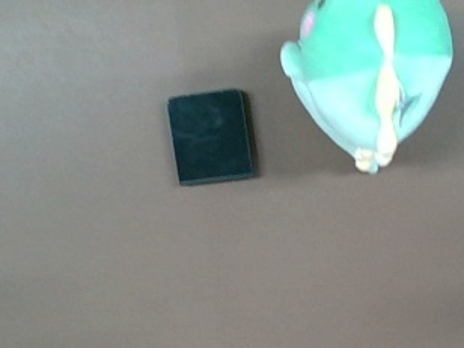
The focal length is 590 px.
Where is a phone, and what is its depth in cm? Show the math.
Location: (211, 137)
Endpoints: (206, 92), (219, 183)
Apparent span = sqrt((219 - 206)^2 + (183 - 92)^2) = 92 px
True span ≈ 8.5 cm
Distance = focal length * true span / apparent span = 590 * 8.5 / 92 = 54.5 cm
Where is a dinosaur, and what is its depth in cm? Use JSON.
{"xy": [375, 48], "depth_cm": 36.4}
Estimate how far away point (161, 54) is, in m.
0.546
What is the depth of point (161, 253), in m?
0.586
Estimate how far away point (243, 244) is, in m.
0.582
